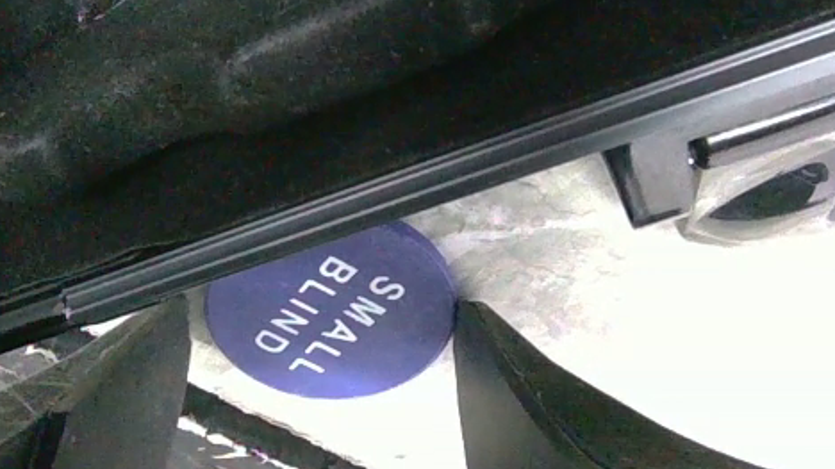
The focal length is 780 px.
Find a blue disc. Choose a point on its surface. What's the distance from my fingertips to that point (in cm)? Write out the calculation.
Where the fingertips would meet: pixel (317, 311), depth: about 14.9 cm
Blue disc: pixel (330, 311), depth: about 14.6 cm
Forward = object depth - fingertip depth = 14.6 - 14.9 = -0.3 cm
Right of the fingertips: about 0.3 cm
Down from the fingertips: about 0.0 cm
Total distance = sqrt(forward^2 + right^2 + down^2) = sqrt((-0.3)^2 + 0.3^2 + 0.0^2) = 0.4 cm
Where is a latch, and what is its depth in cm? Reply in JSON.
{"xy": [764, 173], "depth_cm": 8.7}
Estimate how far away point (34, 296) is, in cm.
8.0
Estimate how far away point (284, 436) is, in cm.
17.6
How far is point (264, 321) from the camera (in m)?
0.148
